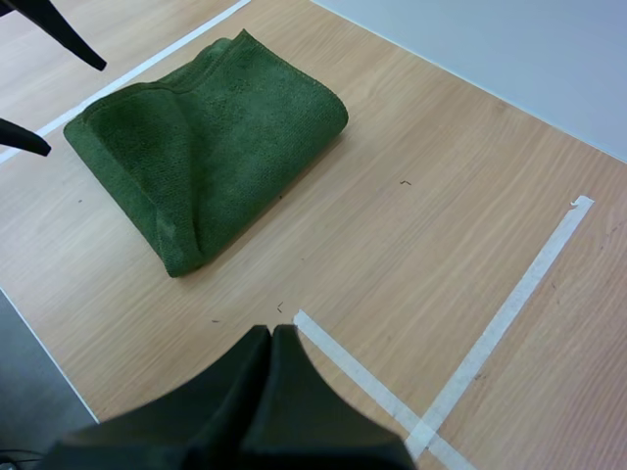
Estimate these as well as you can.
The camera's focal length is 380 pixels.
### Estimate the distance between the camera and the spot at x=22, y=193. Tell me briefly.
I'd say 35.0 centimeters.

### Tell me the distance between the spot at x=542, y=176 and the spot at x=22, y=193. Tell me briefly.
approx 47.7 centimeters

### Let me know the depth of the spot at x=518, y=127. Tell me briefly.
I'd estimate 36.4 centimeters.

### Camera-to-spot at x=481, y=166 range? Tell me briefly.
Close to 34.4 centimeters.

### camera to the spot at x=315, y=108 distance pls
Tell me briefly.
Close to 32.6 centimeters.

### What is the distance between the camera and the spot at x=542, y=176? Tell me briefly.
33.7 centimeters from the camera.

